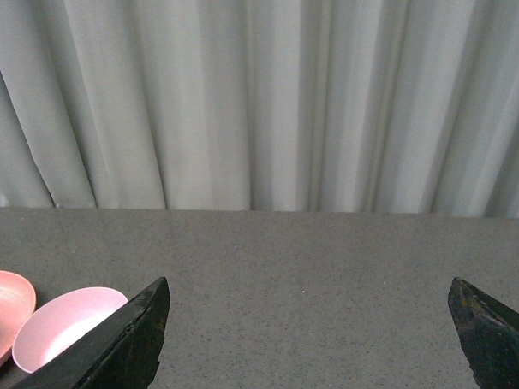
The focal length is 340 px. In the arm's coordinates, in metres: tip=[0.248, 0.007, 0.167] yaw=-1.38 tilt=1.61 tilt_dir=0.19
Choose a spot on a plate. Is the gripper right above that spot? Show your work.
Plate: pixel (74, 312)
Spot straight below the gripper: below the picture
Gap right in the picture ~ -0.269 m
Gap up in the picture ~ 0.241 m
Picture right, in the arm's axes = (cos(yaw), sin(yaw)) = (cos(-1.38), sin(-1.38)) = (0.190, -0.982)
Picture up, in the arm's axes = (-sin(yaw), cos(yaw)) = (0.982, 0.190)
Move = gap right * picture right + gap up * picture up = -0.269 * (0.190, -0.982) + 0.241 * (0.982, 0.190) = (0.186, 0.310) m
New position = tip + move = (0.248, 0.007) + (0.186, 0.310) = (0.434, 0.317) m
Distance to move = sqrt(0.186**2 + 0.310**2) = 0.362 m
Lined up (within 0.02 m)? 0.362 >= 0.02, so no
